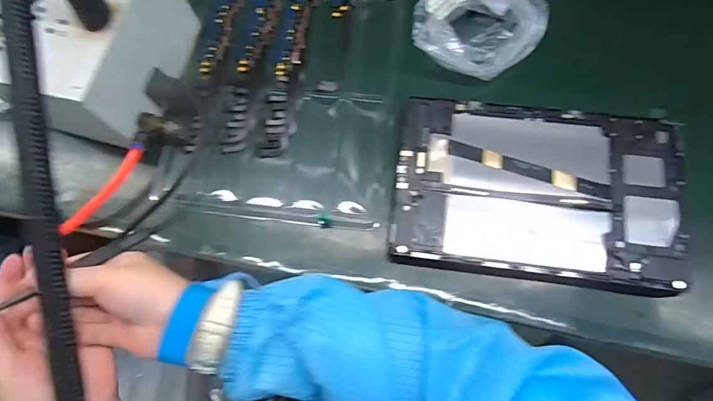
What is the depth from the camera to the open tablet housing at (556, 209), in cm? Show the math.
Edges: (393, 183), (682, 209)
Real size across the line of sight ≈ 25.7 cm
Apparent size = √((682 − 393)² + (209 − 183)²) = 290 px
Focal length ≈ 420 px
Distance = focal length × real size / apparent size = 420 × 25.7 / 290 = 37.2 cm
